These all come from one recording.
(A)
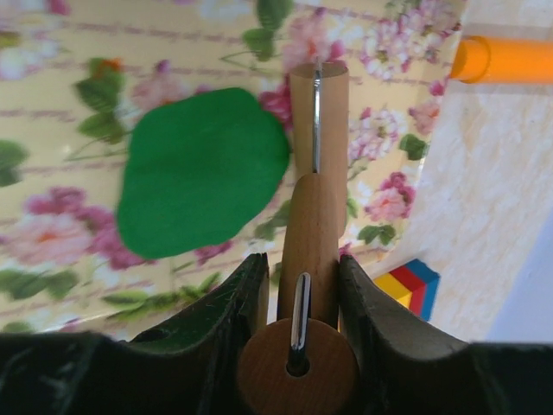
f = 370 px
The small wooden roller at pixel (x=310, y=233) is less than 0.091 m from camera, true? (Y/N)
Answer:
N
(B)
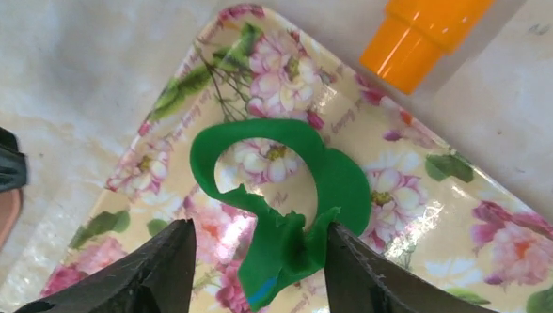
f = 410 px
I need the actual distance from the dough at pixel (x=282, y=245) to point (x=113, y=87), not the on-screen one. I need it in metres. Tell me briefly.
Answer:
Best guess: 0.117 m.
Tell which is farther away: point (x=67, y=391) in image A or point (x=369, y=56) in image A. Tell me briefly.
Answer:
Point (x=369, y=56) in image A, it's more distant.
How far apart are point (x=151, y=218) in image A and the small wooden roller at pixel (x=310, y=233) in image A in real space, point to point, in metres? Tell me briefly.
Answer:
About 0.094 m apart.
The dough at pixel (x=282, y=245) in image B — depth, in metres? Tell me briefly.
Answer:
It's roughly 0.171 m from the lens.
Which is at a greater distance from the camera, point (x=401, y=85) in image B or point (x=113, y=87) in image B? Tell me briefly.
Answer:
Point (x=113, y=87) in image B is further away.
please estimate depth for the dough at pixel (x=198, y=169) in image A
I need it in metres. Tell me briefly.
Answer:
Somewhere near 0.197 m.
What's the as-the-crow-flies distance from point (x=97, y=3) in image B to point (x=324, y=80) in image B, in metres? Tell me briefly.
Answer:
Roughly 0.118 m in a straight line.
